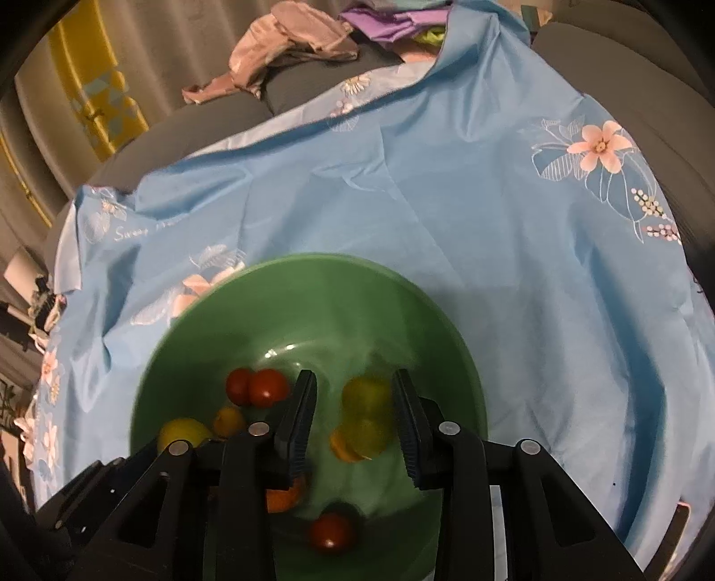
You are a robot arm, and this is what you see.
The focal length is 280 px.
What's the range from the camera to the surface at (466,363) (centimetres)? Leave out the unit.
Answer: 10.4
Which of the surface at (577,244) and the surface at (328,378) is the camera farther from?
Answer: surface at (577,244)
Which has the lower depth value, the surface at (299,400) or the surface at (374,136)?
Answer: surface at (299,400)
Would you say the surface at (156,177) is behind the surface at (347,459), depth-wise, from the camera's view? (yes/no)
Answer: yes
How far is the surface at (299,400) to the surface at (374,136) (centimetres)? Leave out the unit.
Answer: 36.6
